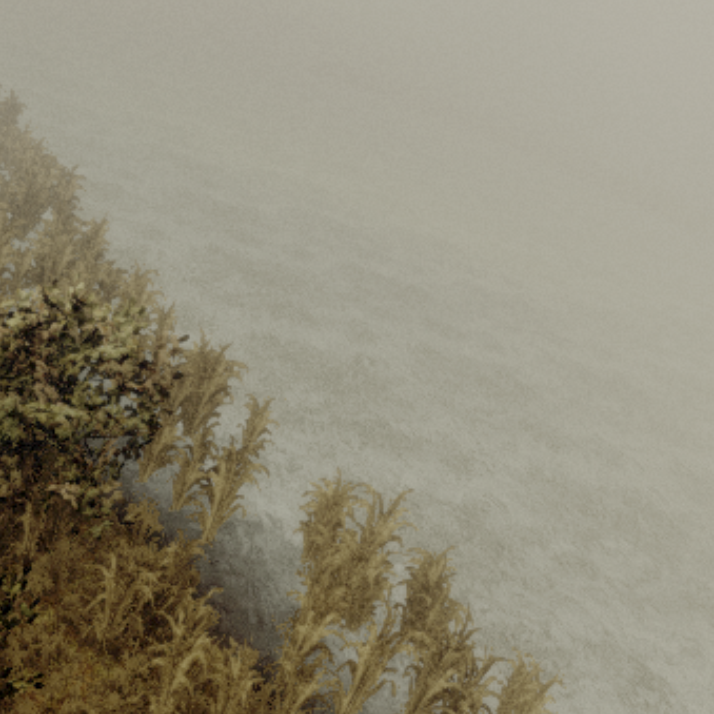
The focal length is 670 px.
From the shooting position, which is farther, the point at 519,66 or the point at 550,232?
the point at 519,66

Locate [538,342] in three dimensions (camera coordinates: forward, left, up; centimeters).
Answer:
(2329, -605, 65)

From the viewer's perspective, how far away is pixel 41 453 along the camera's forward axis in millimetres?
9330

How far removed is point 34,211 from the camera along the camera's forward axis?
53.1ft

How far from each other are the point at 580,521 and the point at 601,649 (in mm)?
3343

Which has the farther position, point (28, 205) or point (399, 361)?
point (399, 361)

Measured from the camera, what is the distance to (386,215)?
3088cm

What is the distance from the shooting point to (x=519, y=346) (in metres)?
22.4

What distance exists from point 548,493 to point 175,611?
31.1ft

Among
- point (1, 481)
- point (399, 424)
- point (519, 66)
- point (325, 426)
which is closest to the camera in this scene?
point (1, 481)

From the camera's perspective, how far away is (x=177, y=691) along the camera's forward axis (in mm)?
7765

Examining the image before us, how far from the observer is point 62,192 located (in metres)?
17.4

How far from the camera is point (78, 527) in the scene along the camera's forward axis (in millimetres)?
9723

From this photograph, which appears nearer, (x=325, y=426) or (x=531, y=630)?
(x=531, y=630)

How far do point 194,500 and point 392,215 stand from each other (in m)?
22.6

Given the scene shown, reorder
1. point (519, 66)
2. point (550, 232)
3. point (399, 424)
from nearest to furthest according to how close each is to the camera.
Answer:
point (399, 424), point (550, 232), point (519, 66)

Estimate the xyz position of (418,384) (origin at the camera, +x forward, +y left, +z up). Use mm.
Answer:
(17784, -1539, -593)
